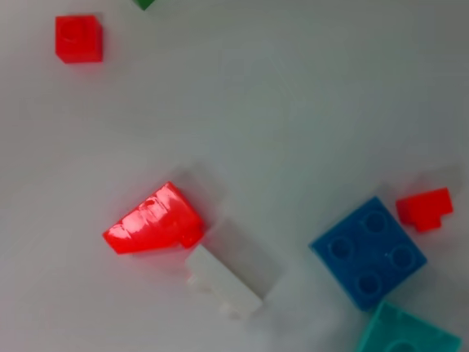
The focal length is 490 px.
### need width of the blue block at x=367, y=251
~3.1 centimeters

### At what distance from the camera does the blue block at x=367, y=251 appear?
~18.4 centimeters

